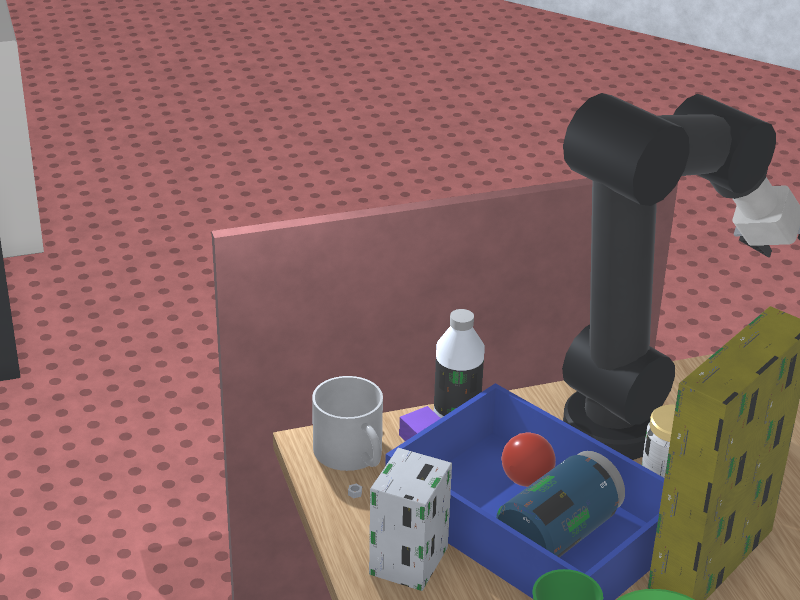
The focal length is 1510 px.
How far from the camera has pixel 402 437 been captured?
1934 millimetres

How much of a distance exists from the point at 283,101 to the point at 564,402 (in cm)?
259.7

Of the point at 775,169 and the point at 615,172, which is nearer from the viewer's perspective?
the point at 615,172

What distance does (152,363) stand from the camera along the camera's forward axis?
3334mm

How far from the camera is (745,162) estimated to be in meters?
1.883

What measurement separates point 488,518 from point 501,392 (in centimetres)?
24.1

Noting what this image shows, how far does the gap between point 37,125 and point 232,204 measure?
2.397 ft

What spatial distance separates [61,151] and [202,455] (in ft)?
4.601

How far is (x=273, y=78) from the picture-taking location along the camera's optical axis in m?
4.566

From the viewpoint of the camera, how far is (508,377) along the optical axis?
7.897 feet

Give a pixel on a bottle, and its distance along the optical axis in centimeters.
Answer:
(458, 364), 189.9 centimeters

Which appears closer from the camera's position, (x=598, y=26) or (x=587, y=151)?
(x=587, y=151)

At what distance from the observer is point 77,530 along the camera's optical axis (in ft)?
9.444

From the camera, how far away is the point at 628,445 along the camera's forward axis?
1.887 meters

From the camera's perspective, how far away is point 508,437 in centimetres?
192.6

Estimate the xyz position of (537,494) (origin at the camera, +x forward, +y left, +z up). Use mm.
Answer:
(1716, -157, -222)

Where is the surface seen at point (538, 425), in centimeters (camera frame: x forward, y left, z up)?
(187.6, -17.3, -15.6)

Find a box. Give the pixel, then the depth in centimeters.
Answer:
[727,456], 157.6 centimeters
